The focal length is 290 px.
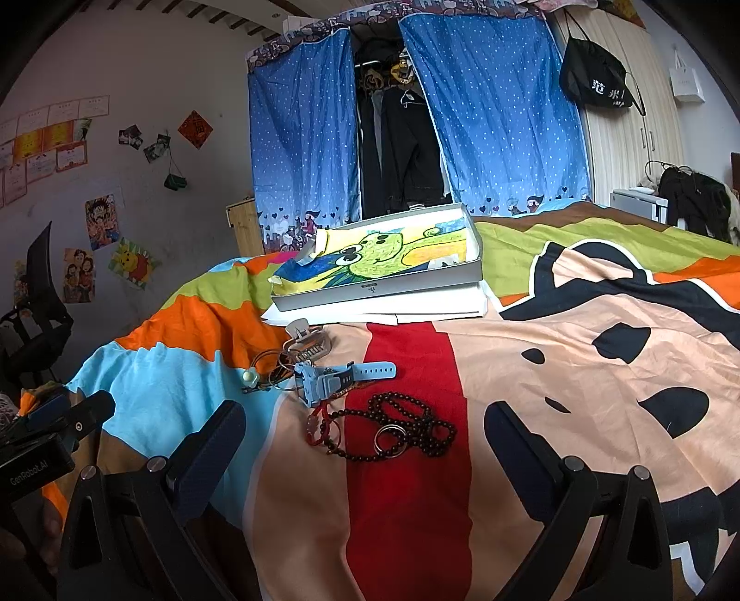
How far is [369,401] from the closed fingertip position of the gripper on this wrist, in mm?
141

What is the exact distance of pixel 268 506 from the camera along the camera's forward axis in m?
0.173

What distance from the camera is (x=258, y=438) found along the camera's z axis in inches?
9.58

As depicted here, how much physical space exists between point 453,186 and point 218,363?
109.9 centimetres

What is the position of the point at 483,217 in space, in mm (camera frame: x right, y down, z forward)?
(269, -237, 578)

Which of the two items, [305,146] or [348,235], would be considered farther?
[305,146]

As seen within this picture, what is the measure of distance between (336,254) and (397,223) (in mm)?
148

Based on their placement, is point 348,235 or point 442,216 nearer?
point 442,216

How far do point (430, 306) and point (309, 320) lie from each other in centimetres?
18.9

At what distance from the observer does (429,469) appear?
0.195m

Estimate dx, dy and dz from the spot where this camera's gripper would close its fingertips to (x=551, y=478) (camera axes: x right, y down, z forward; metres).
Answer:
(0.051, 0.007, -0.072)

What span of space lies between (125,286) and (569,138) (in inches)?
107.52

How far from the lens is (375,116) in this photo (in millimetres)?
1035

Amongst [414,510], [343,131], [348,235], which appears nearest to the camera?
[414,510]

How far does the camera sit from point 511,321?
1.099 ft

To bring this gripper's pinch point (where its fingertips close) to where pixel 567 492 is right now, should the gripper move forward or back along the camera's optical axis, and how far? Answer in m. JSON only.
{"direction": "back", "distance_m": 0.079}

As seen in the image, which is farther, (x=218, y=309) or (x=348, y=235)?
(x=348, y=235)

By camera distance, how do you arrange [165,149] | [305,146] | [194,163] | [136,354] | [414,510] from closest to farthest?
[414,510], [136,354], [305,146], [165,149], [194,163]

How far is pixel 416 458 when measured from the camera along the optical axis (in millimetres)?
207

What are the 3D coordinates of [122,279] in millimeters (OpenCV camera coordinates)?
(-1760, -309, 1482)

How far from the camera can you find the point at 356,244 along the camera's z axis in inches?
23.45

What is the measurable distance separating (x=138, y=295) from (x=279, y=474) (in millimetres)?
2190

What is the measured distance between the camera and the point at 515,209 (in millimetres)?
1014

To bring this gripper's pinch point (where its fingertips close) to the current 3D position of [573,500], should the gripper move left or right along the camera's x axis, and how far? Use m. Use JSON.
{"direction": "right", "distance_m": 0.052}

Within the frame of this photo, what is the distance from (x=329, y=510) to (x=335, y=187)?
4.235 ft

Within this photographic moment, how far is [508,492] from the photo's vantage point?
0.157 meters

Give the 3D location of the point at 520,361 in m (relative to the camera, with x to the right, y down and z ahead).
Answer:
(0.163, 0.042, 0.266)
